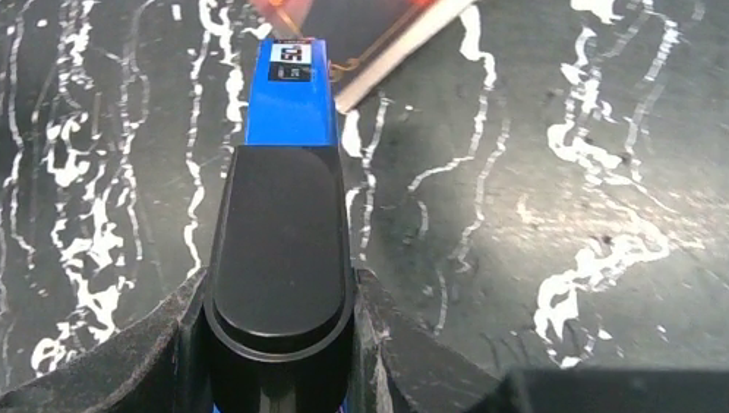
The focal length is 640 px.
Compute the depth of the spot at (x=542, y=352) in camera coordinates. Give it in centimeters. Roughly 28.4 centimeters.
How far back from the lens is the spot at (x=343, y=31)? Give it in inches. The depth is 12.2 inches.
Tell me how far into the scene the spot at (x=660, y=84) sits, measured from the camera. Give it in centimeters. About 28.2 centimeters from the camera.
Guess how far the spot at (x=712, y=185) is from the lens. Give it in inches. It's about 10.7 inches away.
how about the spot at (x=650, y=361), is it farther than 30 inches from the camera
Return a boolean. False
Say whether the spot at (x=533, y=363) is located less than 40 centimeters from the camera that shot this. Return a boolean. True
